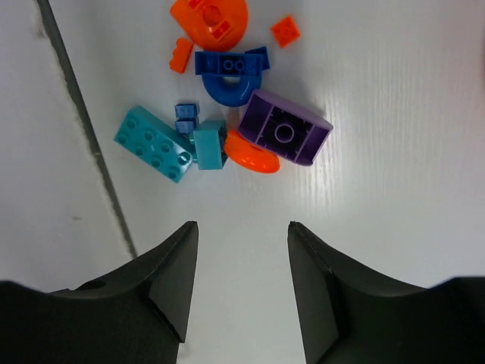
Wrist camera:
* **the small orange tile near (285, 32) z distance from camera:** 21cm
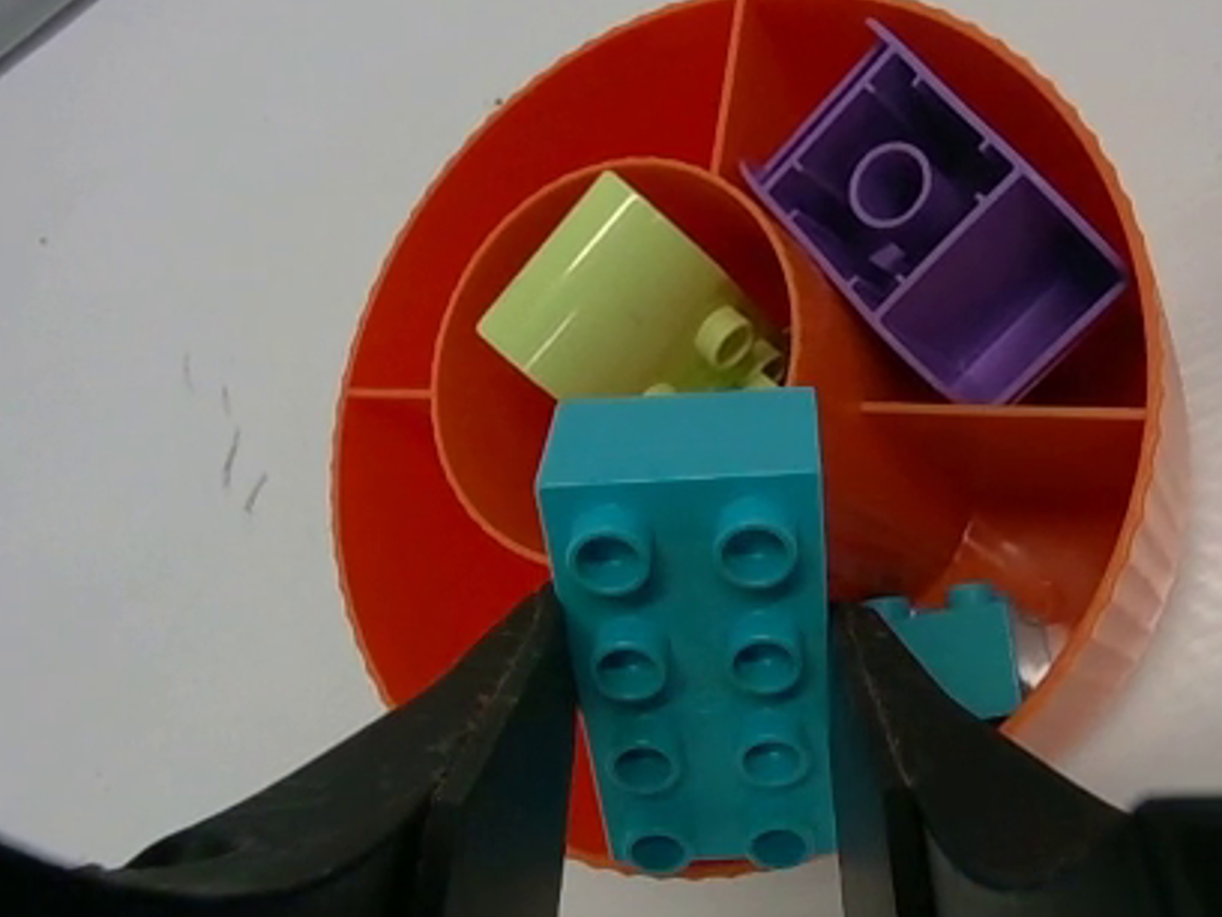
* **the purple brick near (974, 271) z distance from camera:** 18cm
